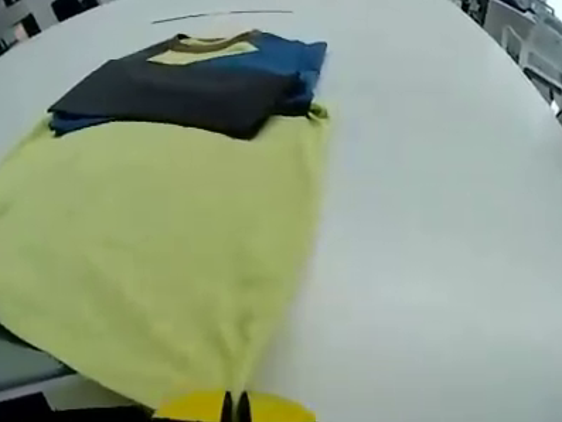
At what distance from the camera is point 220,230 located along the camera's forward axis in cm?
16.6

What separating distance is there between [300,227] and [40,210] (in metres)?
0.197

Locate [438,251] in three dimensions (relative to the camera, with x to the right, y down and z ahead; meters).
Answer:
(0.100, 0.022, 0.169)

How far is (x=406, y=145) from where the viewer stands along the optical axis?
22.7cm

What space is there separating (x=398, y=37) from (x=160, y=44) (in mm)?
361

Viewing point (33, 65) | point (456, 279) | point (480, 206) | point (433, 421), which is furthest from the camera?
point (33, 65)

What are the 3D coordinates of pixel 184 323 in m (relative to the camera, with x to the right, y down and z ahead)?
(-0.044, 0.053, 0.127)

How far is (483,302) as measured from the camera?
0.148m

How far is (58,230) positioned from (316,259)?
0.173m

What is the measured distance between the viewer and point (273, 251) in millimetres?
160

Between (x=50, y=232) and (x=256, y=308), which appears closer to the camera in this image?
(x=256, y=308)

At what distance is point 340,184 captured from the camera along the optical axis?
0.202 metres

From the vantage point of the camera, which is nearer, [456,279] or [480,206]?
[456,279]

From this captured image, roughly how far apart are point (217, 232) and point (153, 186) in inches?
2.43

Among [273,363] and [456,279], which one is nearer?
[273,363]

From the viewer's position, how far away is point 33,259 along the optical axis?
149 millimetres

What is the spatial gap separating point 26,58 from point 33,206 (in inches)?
37.78

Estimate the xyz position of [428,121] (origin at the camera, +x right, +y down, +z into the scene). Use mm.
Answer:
(141, -87, 250)

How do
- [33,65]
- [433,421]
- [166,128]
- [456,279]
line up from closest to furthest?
[433,421]
[456,279]
[166,128]
[33,65]

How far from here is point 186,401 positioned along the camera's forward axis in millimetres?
83

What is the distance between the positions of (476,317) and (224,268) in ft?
0.498

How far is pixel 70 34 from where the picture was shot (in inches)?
26.13

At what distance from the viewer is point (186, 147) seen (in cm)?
21.1
